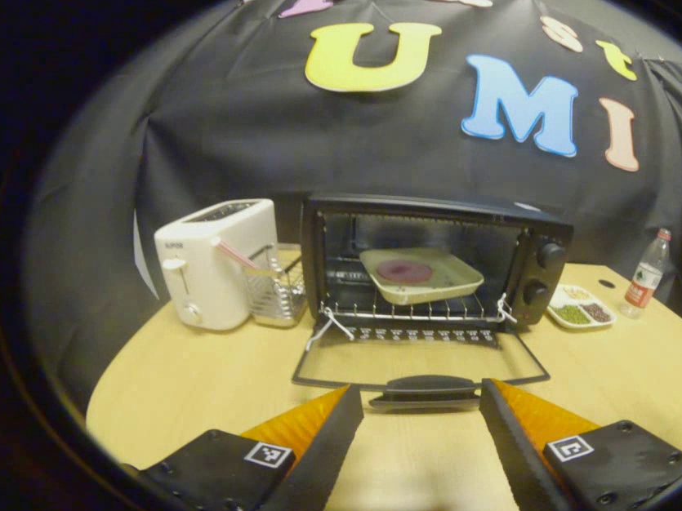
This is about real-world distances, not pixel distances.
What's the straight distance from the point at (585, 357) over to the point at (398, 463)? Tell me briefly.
Somewhere around 32.6 centimetres.

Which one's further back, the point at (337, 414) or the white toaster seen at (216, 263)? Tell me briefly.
It would be the white toaster seen at (216, 263).

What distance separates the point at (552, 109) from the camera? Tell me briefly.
The camera is 43.3 centimetres from the point at (552, 109).

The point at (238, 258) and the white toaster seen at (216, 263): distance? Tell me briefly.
Approximately 3.6 centimetres.

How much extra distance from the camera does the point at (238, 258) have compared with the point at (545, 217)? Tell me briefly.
Estimated 9.8 centimetres.

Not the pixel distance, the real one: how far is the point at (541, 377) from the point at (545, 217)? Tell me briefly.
24.3 centimetres

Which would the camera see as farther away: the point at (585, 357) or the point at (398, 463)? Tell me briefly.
The point at (585, 357) lies farther out.

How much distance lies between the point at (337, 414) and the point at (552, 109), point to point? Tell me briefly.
About 85.2 centimetres.

